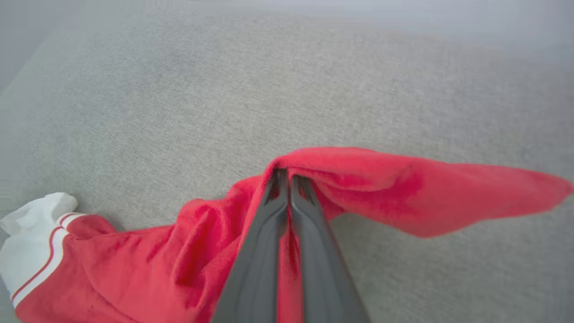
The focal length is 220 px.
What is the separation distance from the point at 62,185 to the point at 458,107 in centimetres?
42.0

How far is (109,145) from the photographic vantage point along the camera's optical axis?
0.798 ft

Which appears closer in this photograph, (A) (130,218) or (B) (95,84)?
(A) (130,218)

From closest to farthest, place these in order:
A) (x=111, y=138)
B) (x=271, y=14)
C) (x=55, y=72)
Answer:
(x=111, y=138), (x=271, y=14), (x=55, y=72)

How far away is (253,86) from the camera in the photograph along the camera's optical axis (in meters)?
0.23

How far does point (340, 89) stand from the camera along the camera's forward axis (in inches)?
8.47

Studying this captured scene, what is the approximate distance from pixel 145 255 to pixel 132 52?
27.7 cm

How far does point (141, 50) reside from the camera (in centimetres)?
29.7

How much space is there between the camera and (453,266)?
14.8 centimetres

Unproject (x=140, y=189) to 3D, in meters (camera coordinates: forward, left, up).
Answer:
(0.215, 0.144, -0.030)

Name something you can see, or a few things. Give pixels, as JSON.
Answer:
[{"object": "garment", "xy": [358, 179]}]

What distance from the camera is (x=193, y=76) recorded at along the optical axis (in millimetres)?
257

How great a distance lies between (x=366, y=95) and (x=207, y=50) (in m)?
0.20

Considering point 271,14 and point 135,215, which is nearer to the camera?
point 135,215

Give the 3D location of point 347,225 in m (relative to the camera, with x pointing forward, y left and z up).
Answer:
(0.169, -0.048, -0.052)

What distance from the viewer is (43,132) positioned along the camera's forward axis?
0.28 metres

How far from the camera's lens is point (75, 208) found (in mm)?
226

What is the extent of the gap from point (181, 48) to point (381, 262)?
32.4 cm
